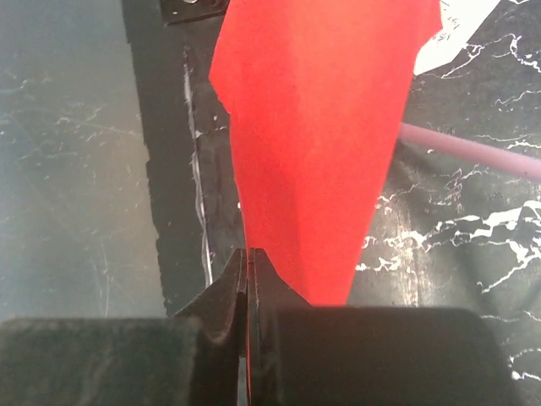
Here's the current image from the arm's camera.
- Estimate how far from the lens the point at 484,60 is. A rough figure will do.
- I'd estimate 32 cm.
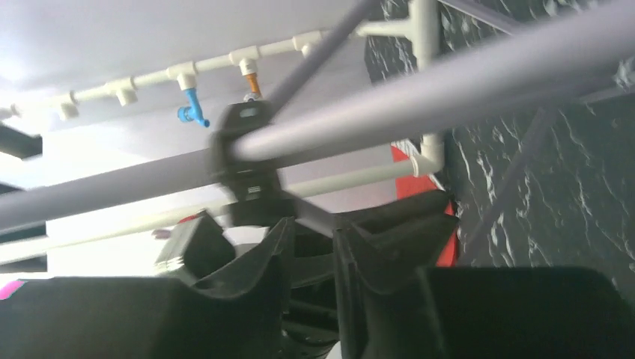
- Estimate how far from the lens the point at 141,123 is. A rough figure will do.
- I'd estimate 88 cm.
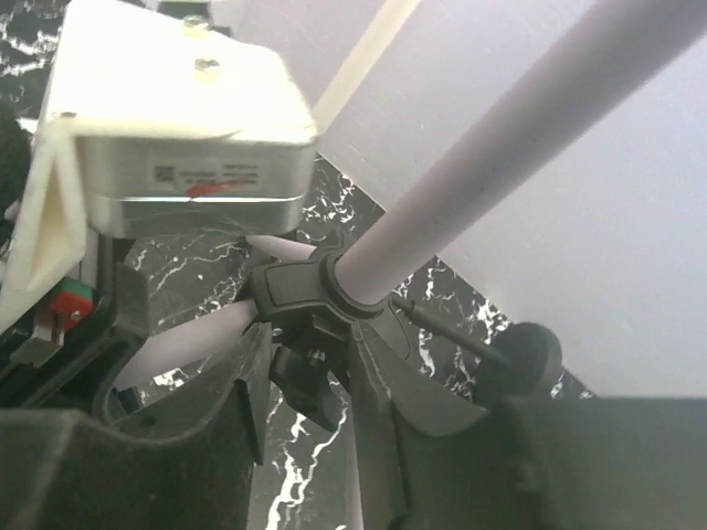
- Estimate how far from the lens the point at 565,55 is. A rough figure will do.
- I'd estimate 10 cm.
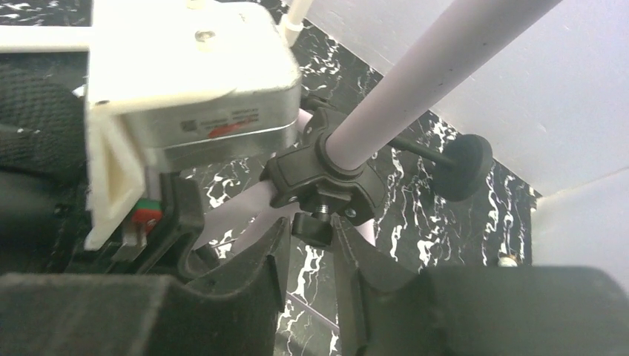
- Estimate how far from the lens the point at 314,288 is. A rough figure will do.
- I'd estimate 38 cm.
